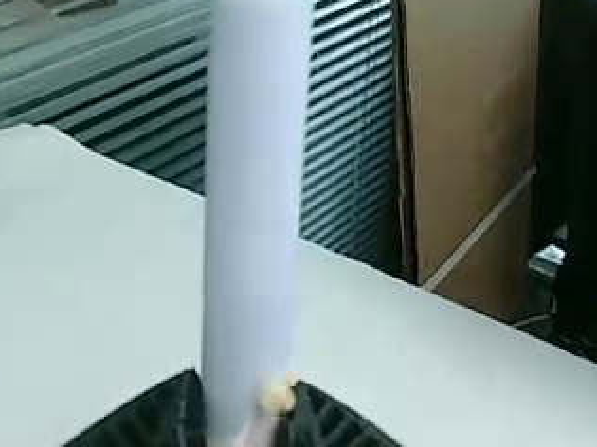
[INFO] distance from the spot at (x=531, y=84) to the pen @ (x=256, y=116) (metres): 1.34
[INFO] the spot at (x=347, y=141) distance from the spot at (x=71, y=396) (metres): 0.81
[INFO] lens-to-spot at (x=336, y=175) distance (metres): 1.24
